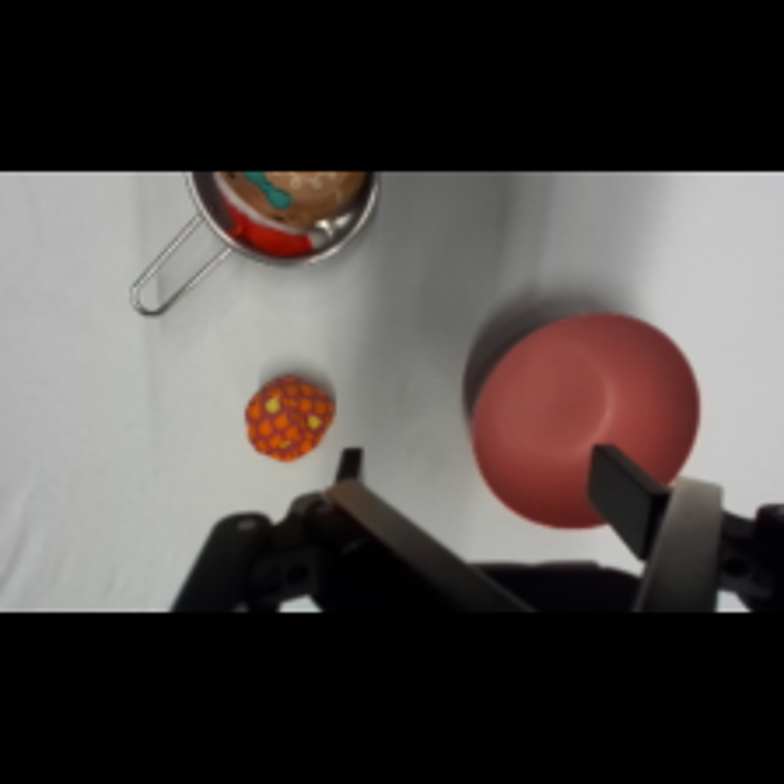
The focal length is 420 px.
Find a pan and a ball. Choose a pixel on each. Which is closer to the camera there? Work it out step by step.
Pan: pixel (218, 229), depth ≈ 29.9 cm
Ball: pixel (288, 418), depth ≈ 33.1 cm
Depths: 29.9 < 33.1
Closer: pan
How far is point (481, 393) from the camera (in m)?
0.313
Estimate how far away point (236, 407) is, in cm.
38.0
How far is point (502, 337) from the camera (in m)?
0.369
